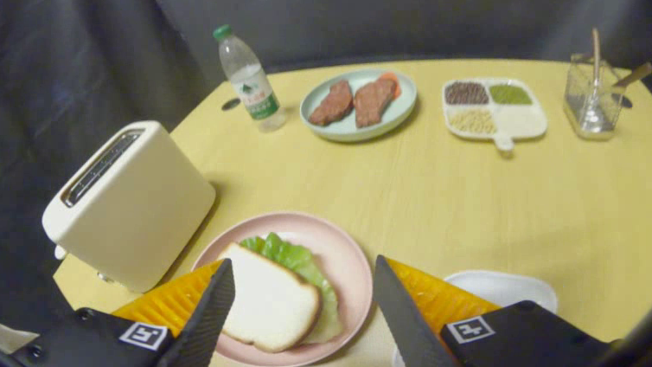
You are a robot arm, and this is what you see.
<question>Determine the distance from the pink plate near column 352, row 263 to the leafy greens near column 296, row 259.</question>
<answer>5.9 centimetres</answer>
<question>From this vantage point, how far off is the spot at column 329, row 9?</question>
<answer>56.0 centimetres</answer>
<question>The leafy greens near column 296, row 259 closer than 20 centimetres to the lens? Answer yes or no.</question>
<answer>No</answer>
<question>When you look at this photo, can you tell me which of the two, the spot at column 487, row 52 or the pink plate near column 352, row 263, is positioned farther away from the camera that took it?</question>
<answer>The spot at column 487, row 52</answer>
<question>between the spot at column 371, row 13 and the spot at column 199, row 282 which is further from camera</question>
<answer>The spot at column 371, row 13</answer>
